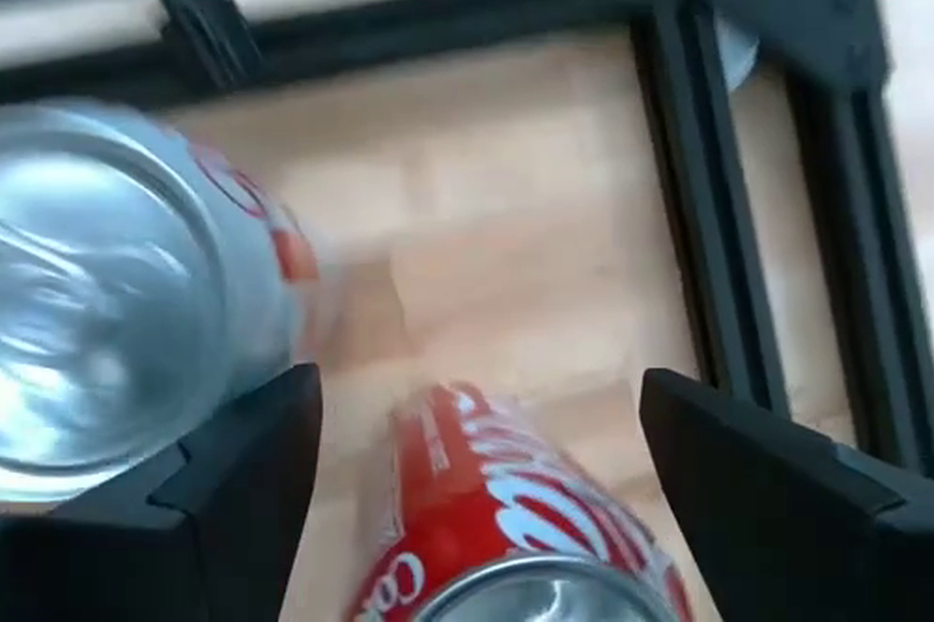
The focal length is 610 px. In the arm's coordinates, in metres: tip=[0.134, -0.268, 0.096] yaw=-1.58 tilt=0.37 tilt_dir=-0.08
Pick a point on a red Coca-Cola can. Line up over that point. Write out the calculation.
Red Coca-Cola can: pixel (499, 538)
Going straight down, the gripper lands at: (462, 341)
Gap right in the picture ~ -0.002 m
Gap up in the picture ~ -0.021 m
Picture right, in the arm's axes = (cos(yaw), sin(yaw)) = (cos(-1.58), sin(-1.58)) = (-0.009, -1.000)
Picture up, in the arm's axes = (-sin(yaw), cos(yaw)) = (1.000, -0.009)
Move = gap right * picture right + gap up * picture up = -0.002 * (-0.009, -1.000) + (-0.021) * (1.000, -0.009) = (-0.021, 0.002) m
Target = tip + move = (0.134, -0.268) + (-0.021, 0.002) = (0.113, -0.266) m
Length of the move = sqrt((-0.021)**2 + 0.002**2) = 0.021 m
Lined up to begin with (within 0.02 m)? 0.021 >= 0.02, so no
